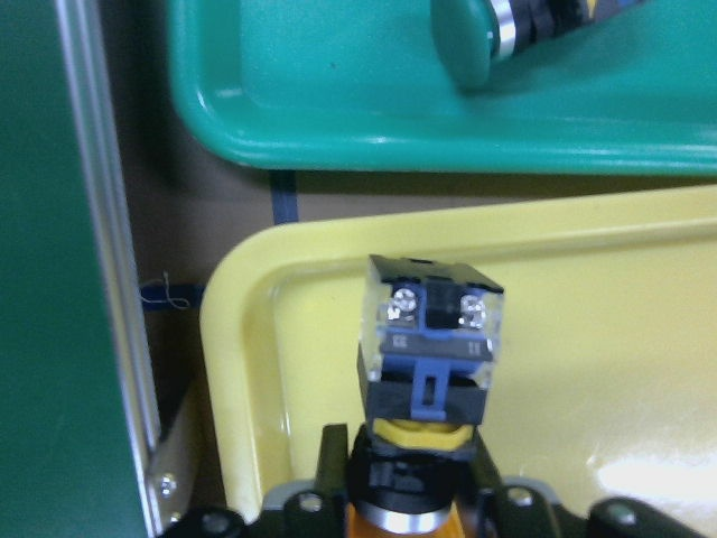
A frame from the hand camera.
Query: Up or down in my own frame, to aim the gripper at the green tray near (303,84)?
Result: Up.
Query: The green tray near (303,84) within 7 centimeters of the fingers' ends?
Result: No.
